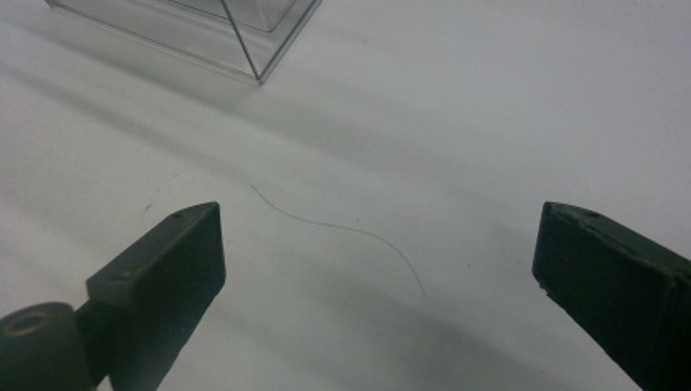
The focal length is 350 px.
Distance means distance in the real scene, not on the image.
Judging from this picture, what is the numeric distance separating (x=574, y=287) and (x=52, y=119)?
0.234 meters

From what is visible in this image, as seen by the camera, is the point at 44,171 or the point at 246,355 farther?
the point at 44,171

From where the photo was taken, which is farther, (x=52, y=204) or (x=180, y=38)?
(x=180, y=38)

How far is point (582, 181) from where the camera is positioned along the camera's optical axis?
14.3 centimetres

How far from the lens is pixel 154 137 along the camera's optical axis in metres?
0.170

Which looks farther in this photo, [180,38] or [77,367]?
[180,38]

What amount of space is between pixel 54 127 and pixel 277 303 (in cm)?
15.0

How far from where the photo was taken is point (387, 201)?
0.483ft

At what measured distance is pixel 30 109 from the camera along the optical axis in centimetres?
18.4

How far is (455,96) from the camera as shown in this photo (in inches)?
6.48

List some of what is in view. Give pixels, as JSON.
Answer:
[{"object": "thin dark strand", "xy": [339, 227]}]

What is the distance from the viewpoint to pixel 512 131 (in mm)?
155

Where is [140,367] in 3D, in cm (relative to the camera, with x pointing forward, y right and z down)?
(6.2, -3.6, 3.0)

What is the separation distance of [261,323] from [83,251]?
0.280ft

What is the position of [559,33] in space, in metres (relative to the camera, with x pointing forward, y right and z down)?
(0.174, 0.107, -0.081)

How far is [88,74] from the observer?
191mm

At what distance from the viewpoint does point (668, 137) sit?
14.7 cm
